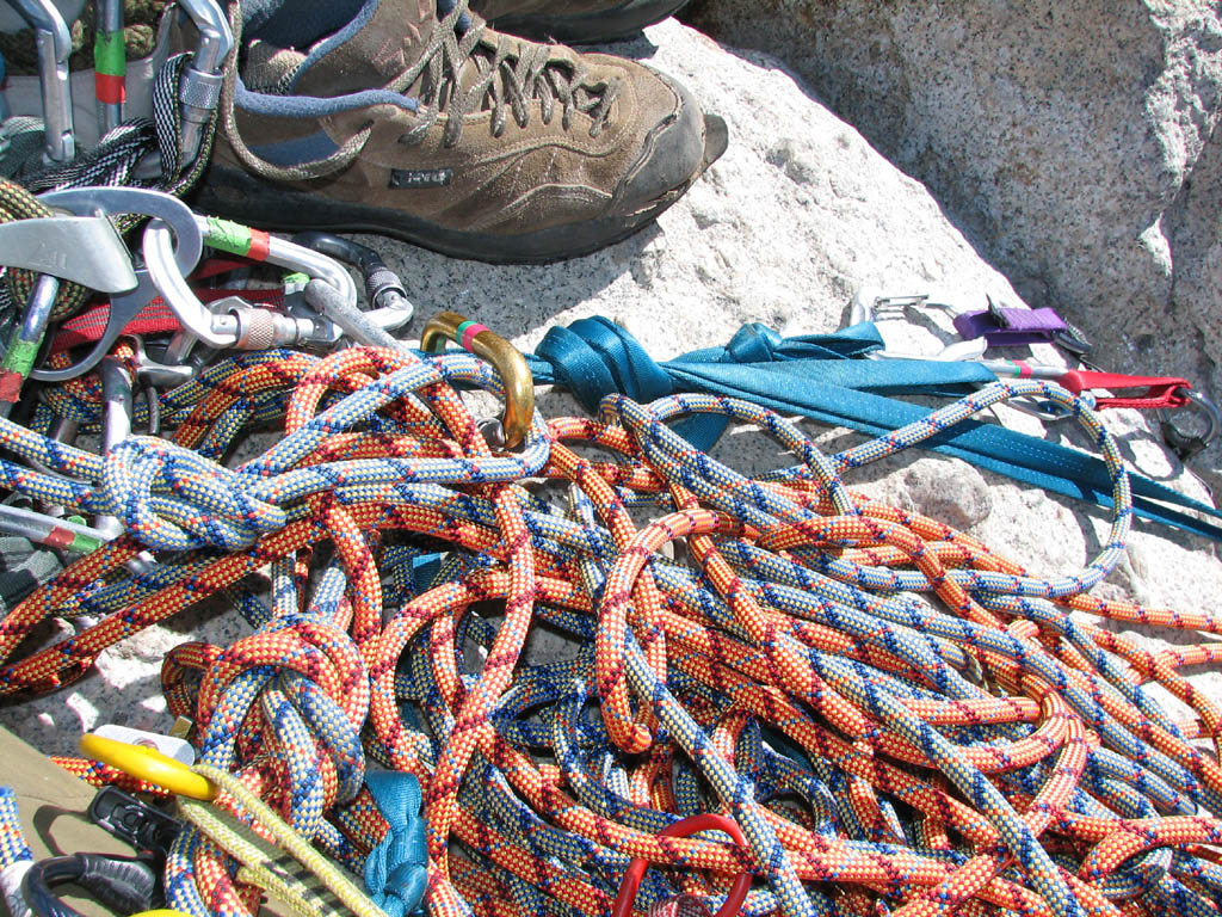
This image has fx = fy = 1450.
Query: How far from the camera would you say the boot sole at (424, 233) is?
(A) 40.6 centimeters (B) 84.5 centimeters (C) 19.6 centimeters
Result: B
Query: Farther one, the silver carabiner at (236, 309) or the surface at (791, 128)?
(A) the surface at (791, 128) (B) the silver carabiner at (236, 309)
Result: A
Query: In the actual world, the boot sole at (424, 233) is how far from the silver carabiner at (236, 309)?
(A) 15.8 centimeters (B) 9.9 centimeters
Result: A
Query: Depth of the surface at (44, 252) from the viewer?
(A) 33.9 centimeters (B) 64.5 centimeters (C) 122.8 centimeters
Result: B
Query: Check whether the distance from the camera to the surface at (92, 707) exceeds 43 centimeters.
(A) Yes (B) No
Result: A
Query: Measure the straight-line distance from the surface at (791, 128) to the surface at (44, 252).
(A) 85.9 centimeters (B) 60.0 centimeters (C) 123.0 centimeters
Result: B
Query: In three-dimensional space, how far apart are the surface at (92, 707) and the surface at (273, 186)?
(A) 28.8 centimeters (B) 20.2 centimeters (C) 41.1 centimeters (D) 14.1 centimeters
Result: A
